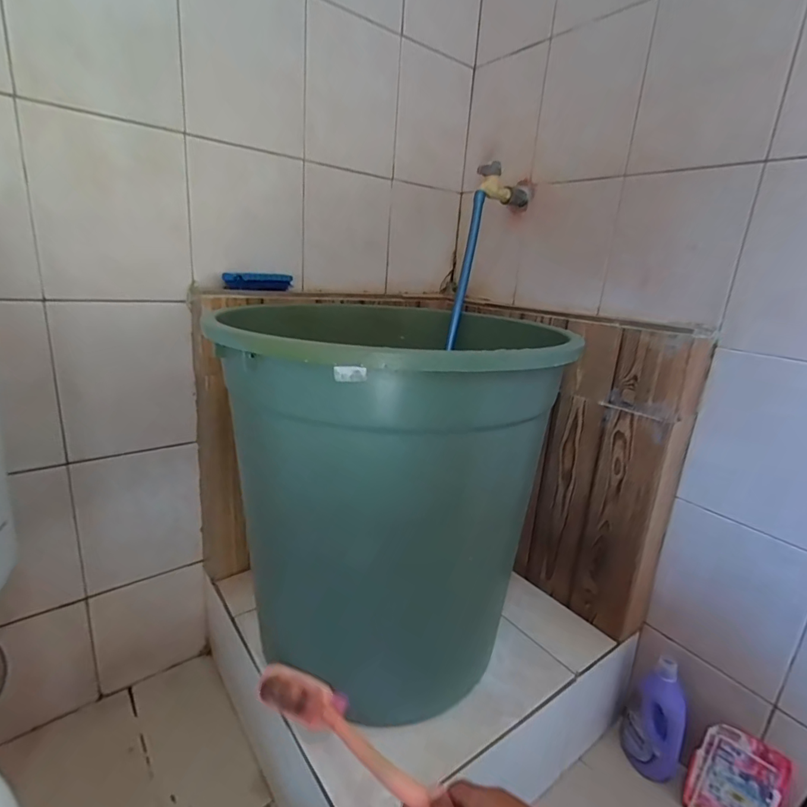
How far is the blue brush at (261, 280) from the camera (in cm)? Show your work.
Edge pixels: (222, 280), (292, 283)
True span across the view ≈ 11.9 cm
Span in pixels = √((292 - 222)² + (283 - 280)²) = 70 px
Focal length ≈ 460 px
Depth = focal length · true span / span in pixels = 460 · 11.9 / 70 = 78.2 cm
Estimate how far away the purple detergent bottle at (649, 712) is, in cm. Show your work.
Edge pixels: (667, 657), (643, 776)
True span across the view ≈ 19.9 cm
Span in pixels = √((667 - 643)² + (776 - 657)²) = 121 px
Depth = focal length · true span / span in pixels = 460 · 19.9 / 121 = 75.7 cm
